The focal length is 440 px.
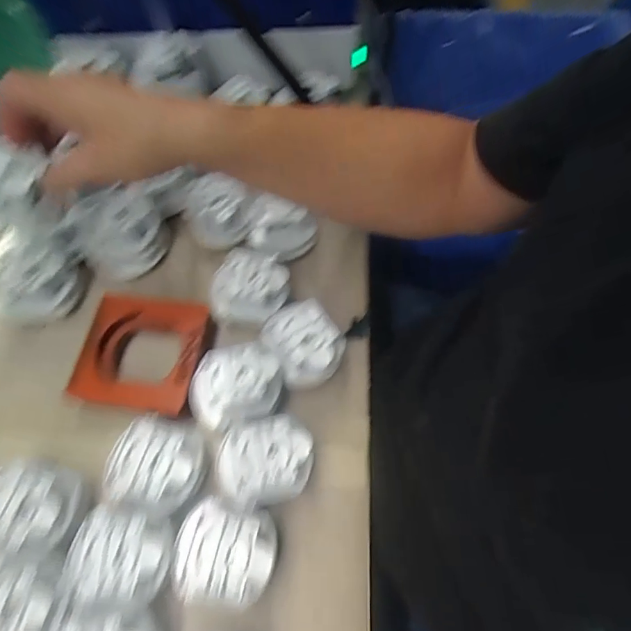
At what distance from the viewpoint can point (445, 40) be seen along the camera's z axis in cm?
85.7

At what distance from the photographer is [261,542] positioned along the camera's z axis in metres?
0.29

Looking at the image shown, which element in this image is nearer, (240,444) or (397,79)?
(240,444)

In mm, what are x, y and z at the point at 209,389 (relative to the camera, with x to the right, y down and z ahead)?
(-81, 57, 336)

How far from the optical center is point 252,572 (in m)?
0.28

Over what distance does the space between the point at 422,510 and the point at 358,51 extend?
1.570ft

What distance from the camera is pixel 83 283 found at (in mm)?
414

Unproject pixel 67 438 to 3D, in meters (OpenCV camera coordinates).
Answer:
(-0.212, 0.105, 0.374)

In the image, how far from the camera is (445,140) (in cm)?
33.1

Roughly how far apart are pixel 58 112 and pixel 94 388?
0.21 metres

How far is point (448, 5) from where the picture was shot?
86.7 cm

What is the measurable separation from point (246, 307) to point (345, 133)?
0.16m

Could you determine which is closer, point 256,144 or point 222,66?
point 256,144

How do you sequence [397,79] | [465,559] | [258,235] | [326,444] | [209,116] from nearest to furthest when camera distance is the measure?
[465,559] < [209,116] < [326,444] < [258,235] < [397,79]

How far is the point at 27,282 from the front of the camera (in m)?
0.38

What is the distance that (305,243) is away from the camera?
16.77 inches

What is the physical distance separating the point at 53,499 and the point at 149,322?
152 millimetres

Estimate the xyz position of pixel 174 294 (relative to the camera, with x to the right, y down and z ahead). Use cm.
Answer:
(-14.1, -2.1, 43.8)

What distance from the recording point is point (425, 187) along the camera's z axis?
34.4 cm

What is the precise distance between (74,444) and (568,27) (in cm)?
109.7

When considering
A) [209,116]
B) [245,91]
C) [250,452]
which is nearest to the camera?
[209,116]

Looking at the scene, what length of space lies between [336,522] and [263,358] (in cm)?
14.0

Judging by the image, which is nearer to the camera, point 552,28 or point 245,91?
point 245,91
